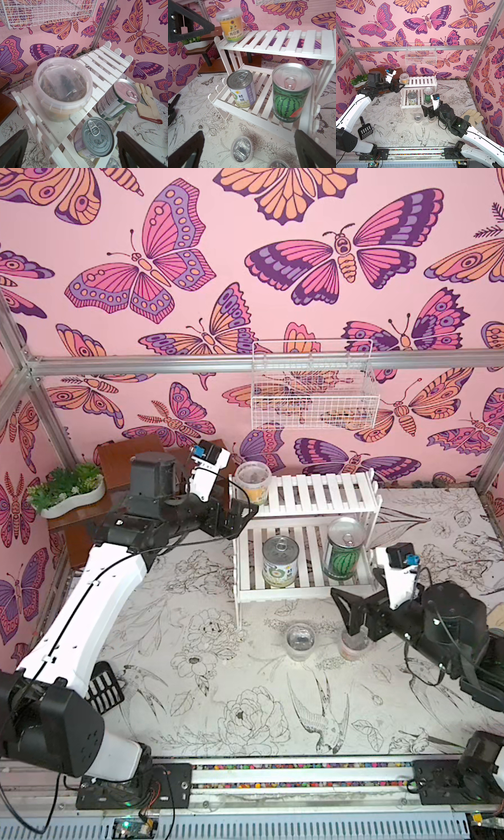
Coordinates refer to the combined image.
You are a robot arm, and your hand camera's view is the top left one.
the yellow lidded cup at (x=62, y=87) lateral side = left
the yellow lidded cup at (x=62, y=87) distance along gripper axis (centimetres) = 2.6
